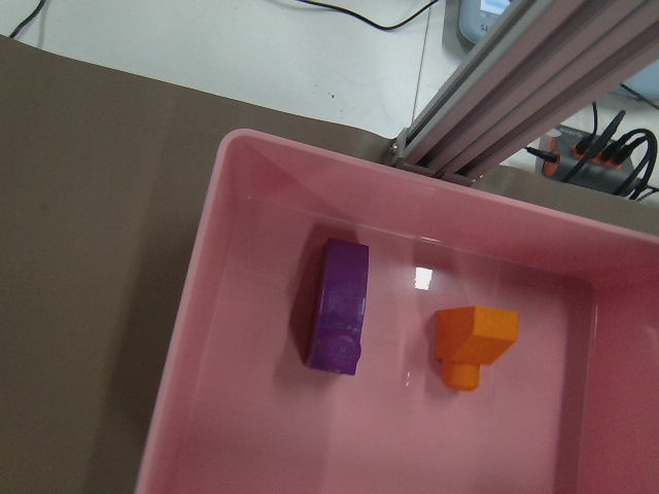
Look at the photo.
What distance separates point 204,35 from the camera, in m? Just the number. 0.465
point 228,428 further than 0.5 meters from cam no
What's the spatial distance between point 204,35 and point 228,428, in m? Just the number. 0.362
Give an estimate of the distance between point 348,422 and point 490,245. Answer in m. Just the number. 0.172
